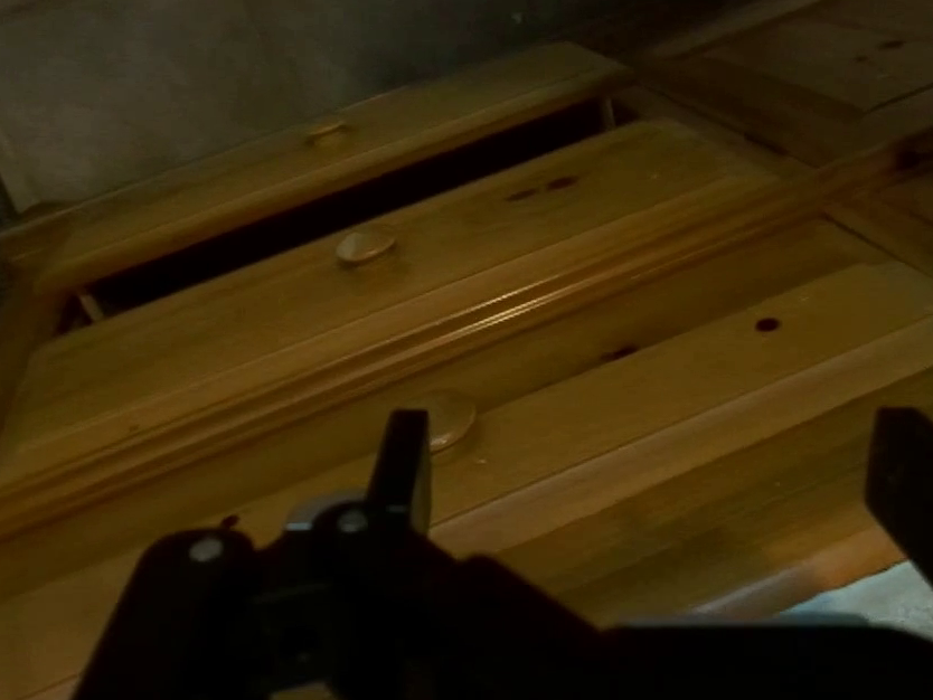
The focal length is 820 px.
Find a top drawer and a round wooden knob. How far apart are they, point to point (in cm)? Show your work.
Top drawer: pixel (158, 217), depth ≈ 71.1 cm
Round wooden knob: pixel (451, 410), depth ≈ 40.5 cm
Difference across the image ≈ 30.4 cm
Depth difference = 71.1 - 40.5 = 30.6 cm
Distance = sqrt(difference across the image^2 + depth difference^2) = sqrt(30.4^2 + 30.6^2) = 43.1 cm
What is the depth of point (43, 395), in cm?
54.6
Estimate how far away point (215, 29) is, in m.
0.892
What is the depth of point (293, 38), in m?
0.916
